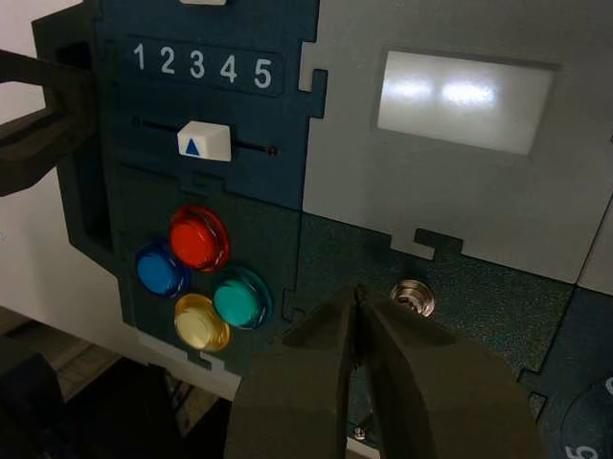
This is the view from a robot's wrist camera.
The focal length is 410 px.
How far does pixel 188,264 lie from the point of view of this shot?
~193 mm
Is it the lit display at 465,100 or pixel 103,168 that's closer to the camera?
the lit display at 465,100
Any idea how far pixel 453,215 is from the lit display at 465,100?
~38 mm
Depth to pixel 557,84, please.
~113 mm
Looking at this photo, is pixel 34,416 farther from the camera than pixel 453,215?
yes
Say the depth of pixel 418,183.
~141 mm
